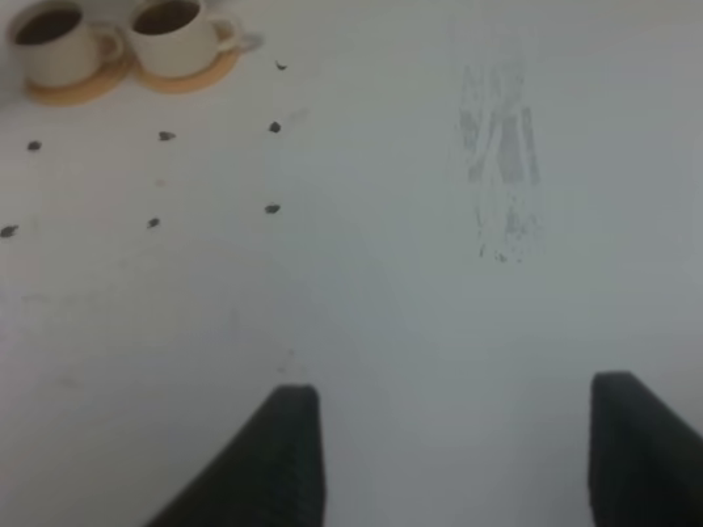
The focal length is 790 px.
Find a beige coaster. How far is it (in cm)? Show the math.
Location: (106, 80)
Edges: (31, 99), (127, 72)
Span in the image = √((127 - 31)² + (99 - 72)²) = 100 px
Real span ≈ 6.7 cm
Distance = focal length × real span / span in the image = 790 × 6.7 / 100 = 52.9 cm
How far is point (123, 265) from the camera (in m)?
0.455
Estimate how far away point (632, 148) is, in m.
0.480
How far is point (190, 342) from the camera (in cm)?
41.6
